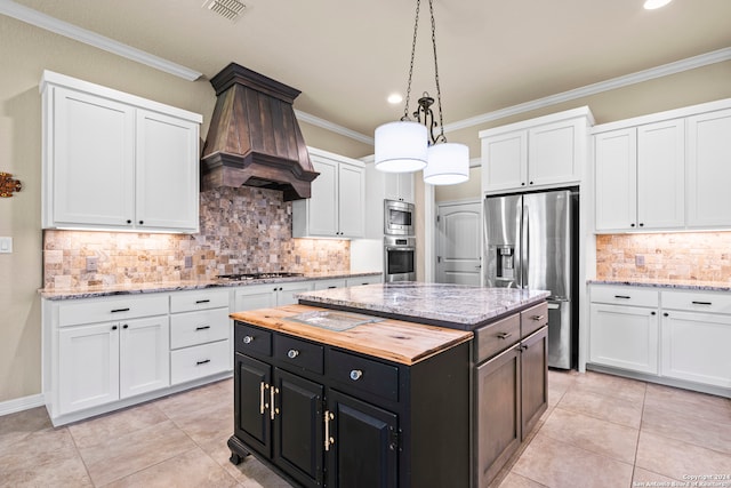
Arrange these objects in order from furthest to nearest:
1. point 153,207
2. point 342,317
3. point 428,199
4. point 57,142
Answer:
point 428,199 > point 153,207 > point 57,142 > point 342,317

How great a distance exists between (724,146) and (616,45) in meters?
1.24

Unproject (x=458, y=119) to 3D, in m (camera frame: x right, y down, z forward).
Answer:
(1.24, -1.66, 4.90)

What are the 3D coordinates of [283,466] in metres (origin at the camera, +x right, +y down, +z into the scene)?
(-0.38, 1.05, 1.73)

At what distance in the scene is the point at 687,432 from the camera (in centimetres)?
232

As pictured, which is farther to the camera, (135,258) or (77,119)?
(135,258)

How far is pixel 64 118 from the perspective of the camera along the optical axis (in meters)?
2.64

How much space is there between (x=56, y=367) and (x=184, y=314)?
0.84m

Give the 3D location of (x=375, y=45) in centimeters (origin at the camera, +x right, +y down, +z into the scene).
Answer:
(8, -173, 320)

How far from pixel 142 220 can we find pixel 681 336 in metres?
4.55

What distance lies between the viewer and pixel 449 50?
328 centimetres

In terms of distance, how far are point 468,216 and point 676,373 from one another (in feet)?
12.1

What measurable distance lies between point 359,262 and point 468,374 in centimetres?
354

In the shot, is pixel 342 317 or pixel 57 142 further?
pixel 57 142

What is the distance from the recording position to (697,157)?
317 cm

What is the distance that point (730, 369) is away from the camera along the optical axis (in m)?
2.83

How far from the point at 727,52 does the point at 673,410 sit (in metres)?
3.13

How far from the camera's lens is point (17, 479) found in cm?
189

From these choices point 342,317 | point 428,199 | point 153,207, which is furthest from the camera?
point 428,199

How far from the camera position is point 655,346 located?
10.3 ft

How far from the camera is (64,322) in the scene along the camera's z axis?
2418 mm

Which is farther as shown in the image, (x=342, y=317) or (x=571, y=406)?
(x=571, y=406)

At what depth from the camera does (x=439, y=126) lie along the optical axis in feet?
16.2
